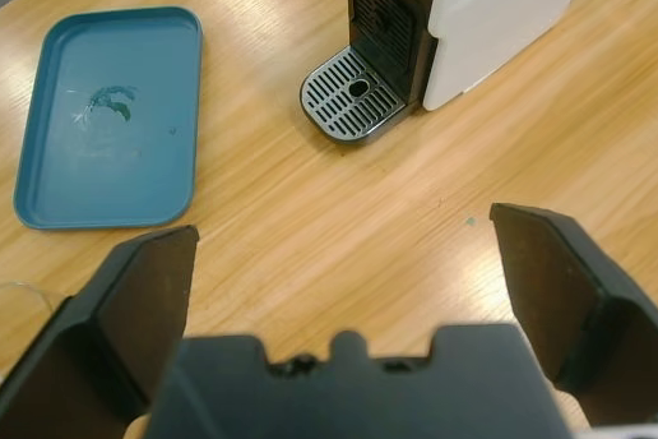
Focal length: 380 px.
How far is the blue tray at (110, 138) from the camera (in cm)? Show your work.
Real size ≈ 17.0 cm
Edges: (29, 114), (196, 121)
Apparent size = √((196 − 29)² + (121 − 114)²) = 167 px
Distance from the camera = focal length × real size / apparent size = 380 × 17.0 / 167 = 38.7 cm
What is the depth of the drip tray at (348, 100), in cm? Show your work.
Real size ≈ 7.4 cm
Edges: (321, 128), (378, 75)
Apparent size = √((378 − 321)² + (128 − 75)²) = 78 px
Distance from the camera = focal length × real size / apparent size = 380 × 7.4 / 78 = 36.1 cm
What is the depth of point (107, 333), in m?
0.074
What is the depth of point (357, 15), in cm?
31.7
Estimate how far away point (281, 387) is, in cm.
5.1
